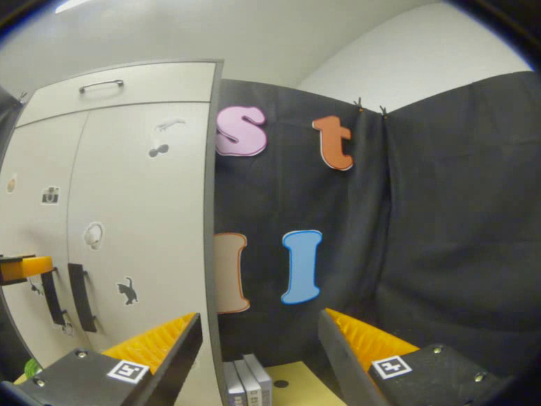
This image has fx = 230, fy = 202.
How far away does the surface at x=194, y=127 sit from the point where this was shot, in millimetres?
Depth: 372 mm.
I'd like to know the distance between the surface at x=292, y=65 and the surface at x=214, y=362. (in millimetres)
~2809 mm
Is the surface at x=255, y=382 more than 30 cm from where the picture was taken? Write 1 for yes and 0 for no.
1
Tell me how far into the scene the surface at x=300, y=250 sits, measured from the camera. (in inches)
Around 30.3 in.
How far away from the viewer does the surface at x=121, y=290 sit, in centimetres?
28.7 cm.
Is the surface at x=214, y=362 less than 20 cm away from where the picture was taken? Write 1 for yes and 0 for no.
0
